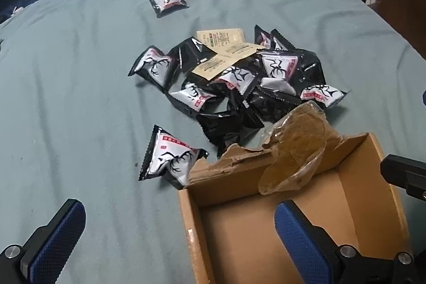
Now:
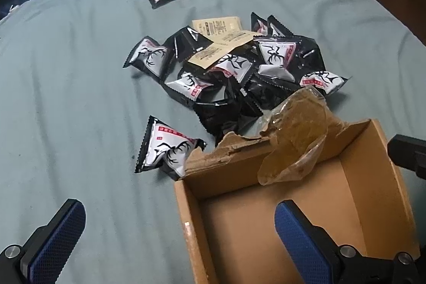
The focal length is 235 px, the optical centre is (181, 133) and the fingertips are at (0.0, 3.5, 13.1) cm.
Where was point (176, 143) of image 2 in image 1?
[180, 153]
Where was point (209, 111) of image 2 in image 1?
[211, 122]
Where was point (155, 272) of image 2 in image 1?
[154, 277]
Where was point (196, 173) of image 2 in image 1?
[200, 182]
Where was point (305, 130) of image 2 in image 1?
[305, 143]
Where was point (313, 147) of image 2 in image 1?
[312, 159]
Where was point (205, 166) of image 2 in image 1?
[209, 176]
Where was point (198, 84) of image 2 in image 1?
[201, 95]
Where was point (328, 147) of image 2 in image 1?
[326, 159]
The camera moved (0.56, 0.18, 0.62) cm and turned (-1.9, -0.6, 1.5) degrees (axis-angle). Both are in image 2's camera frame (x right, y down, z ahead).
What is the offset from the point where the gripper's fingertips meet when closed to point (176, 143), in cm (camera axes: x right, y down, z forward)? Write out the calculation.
Same point in image 1: (180, 153)
Lens distortion: small
With the camera's turn undone = (180, 153) rotated by (1.9, 0.6, -1.5) degrees = (183, 145)
Disparity in x = 183 - 176 = 7 px, too small to triangulate
Estimated depth ≈ 22.3 cm
Right of the camera = (x - centre x) * depth / focal length = (176 - 181) * 22.3 / 235 = -0.5 cm
Down from the camera = (y - centre y) * depth / focal length = (143 - 133) * 22.3 / 235 = 0.9 cm
From the fingertips = (right, down, depth) - fingertips = (-0.5, 0.9, 22.3) - (0.0, 3.5, 13.1) = (-0.5, -2.6, 9.2) cm
Is that point where the fingertips would close? no
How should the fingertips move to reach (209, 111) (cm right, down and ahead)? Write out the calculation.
Same point in image 1: (211, 122)
Lens distortion: small
With the camera's turn undone = (211, 122) rotated by (1.9, 0.6, -1.5) degrees = (213, 113)
Disparity in x = 213 - 209 = 4 px, too small to triangulate
Estimated depth ≈ 23.3 cm
Right of the camera = (x - centre x) * depth / focal length = (209 - 181) * 23.3 / 235 = 2.8 cm
Down from the camera = (y - centre y) * depth / focal length = (111 - 133) * 23.3 / 235 = -2.2 cm
From the fingertips = (right, down, depth) - fingertips = (2.8, -2.2, 23.3) - (0.0, 3.5, 13.1) = (2.8, -5.7, 10.2) cm
Is that point where the fingertips would close? no
